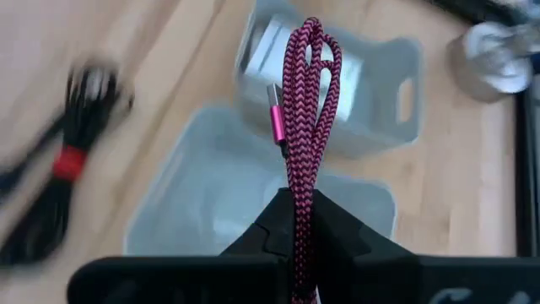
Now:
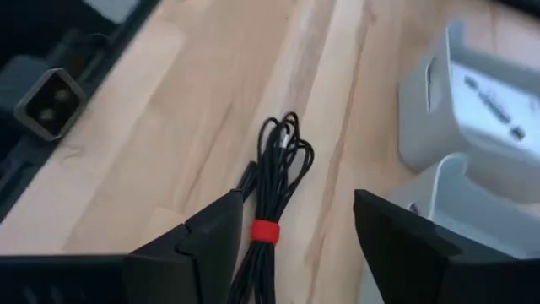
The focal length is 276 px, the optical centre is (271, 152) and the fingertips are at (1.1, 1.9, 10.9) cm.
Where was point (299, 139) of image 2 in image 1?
[115, 89]
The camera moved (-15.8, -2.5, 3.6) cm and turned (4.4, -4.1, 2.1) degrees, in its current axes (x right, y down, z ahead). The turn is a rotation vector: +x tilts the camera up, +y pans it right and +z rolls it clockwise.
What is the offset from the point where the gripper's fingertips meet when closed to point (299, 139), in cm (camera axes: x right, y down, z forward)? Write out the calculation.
Same point in image 1: (115, 89)
Lens distortion: small
With the camera's turn undone = (115, 89) rotated by (-4.4, 4.1, -2.1) degrees = (140, 118)
Shift in x = 140 - 299 = -159 px
Pixels from centre = 140 - 271 = -131 px
Depth = (focal length · move right - pixels from centre · move ahead) / shift = (276 · (-15.8) - (-131) · 3.6) / (-159) = (-4360.8 - (-471.6)) / (-159) = -3889.2 / (-159) = 24.5 cm
Right of the camera = (x - centre x) · depth / focal length = (299 - 271) · 24.5 / 276 = 2.5 cm
Down from the camera = (y - centre y) · depth / focal length = (139 - 152) · 24.5 / 276 = -1.2 cm
From the fingertips = (right, down, depth) - fingertips = (2.5, -1.2, 24.5) - (1.1, 1.9, 10.9) = (1.4, -3.1, 13.6) cm
Between the fingers? no
